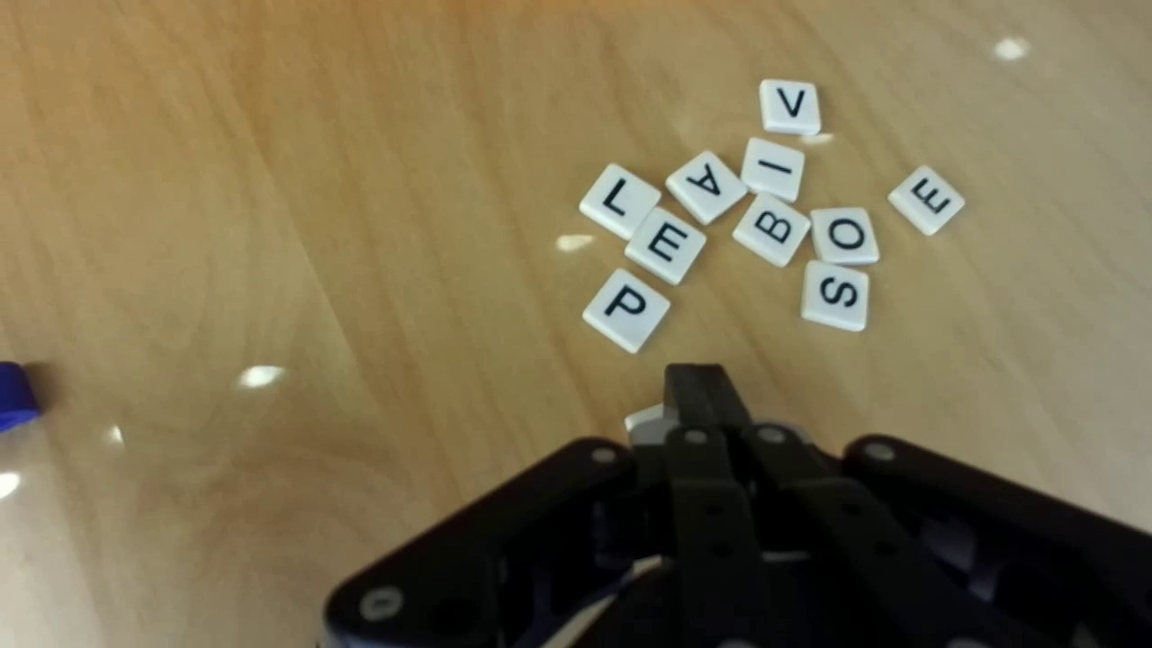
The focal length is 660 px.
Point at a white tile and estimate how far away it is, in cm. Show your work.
Location: (925, 199)
Edges: (906, 179), (947, 221)
Apparent size = √((947 - 906)² + (221 - 179)²) = 59 px
Real size ≈ 1.8 cm
Depth = focal length · real size / apparent size = 660 · 1.8 / 59 = 20.1 cm
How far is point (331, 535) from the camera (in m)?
0.16
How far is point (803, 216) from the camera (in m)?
0.20
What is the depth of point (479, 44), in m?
0.22
